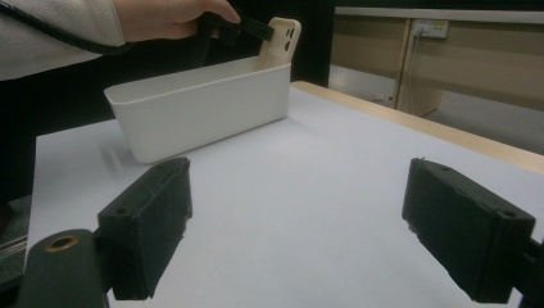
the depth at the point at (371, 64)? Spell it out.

one hundred eighty-five centimetres

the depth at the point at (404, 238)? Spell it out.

twenty-six centimetres

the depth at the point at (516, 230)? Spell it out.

six centimetres

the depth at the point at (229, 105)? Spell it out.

forty-two centimetres

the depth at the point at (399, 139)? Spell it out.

forty-two centimetres

